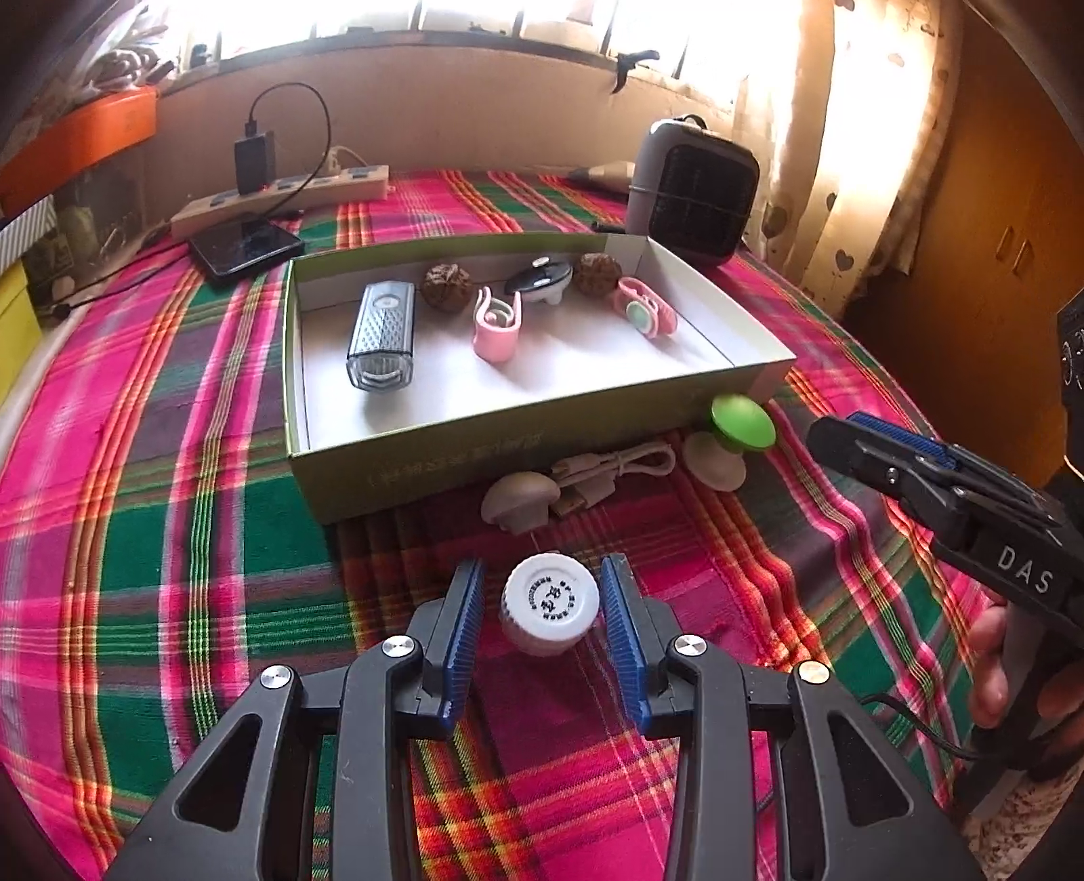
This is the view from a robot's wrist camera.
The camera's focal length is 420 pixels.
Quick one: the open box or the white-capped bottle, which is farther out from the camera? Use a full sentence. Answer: Comparing the white-capped bottle with the open box, the object at greater depth is the open box.
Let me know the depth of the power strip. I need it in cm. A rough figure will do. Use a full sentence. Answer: The range from the camera to the power strip is 30 centimeters.
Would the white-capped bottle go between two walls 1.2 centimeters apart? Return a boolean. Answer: False
